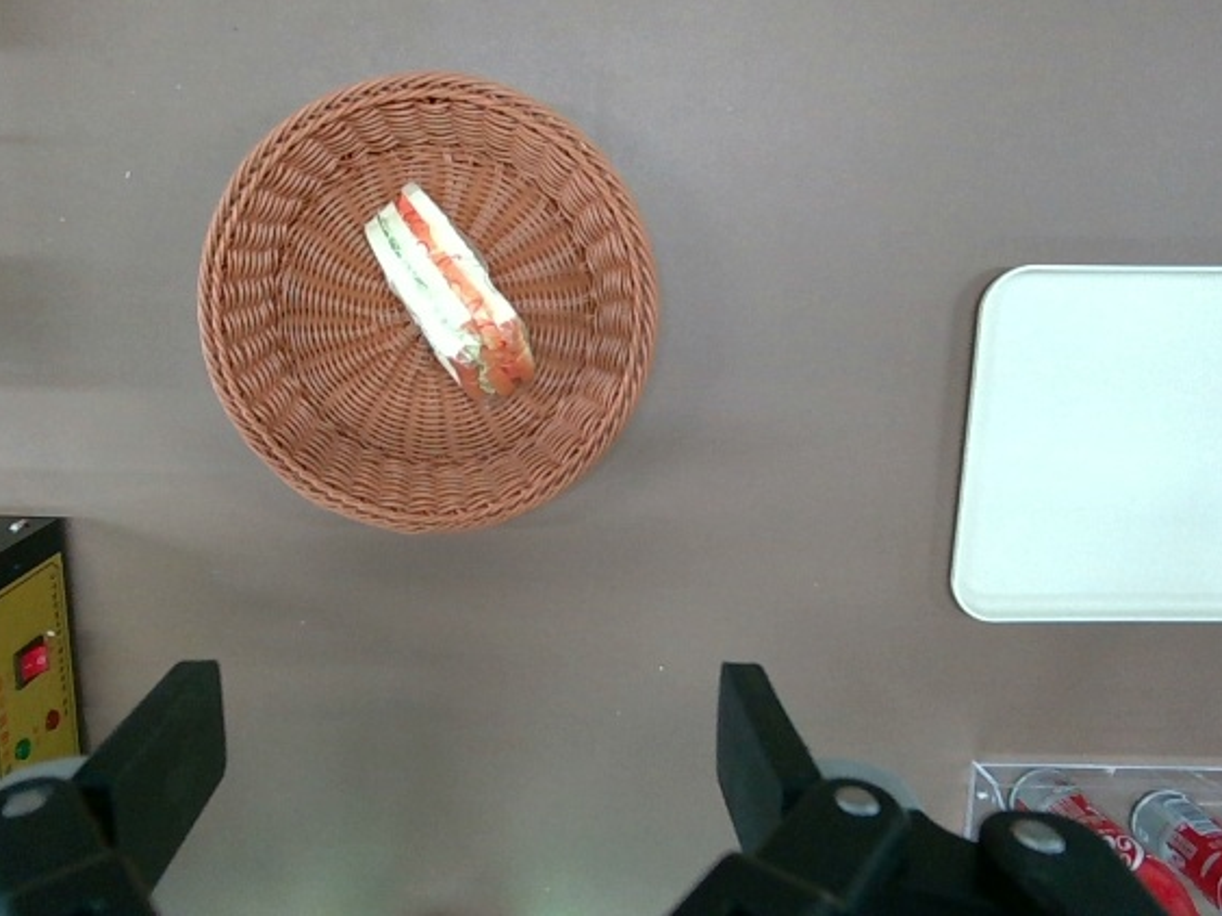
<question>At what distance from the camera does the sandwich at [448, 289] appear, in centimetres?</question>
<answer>Maybe 48.6 cm.</answer>
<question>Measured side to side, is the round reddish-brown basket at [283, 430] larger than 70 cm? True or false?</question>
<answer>False.</answer>
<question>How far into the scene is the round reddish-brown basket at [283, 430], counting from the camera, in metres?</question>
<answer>Close to 0.569 m.</answer>
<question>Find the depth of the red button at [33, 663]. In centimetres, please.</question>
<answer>Estimated at 57.3 cm.</answer>
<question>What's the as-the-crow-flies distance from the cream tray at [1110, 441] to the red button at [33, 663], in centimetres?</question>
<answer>77.8 cm or so.</answer>
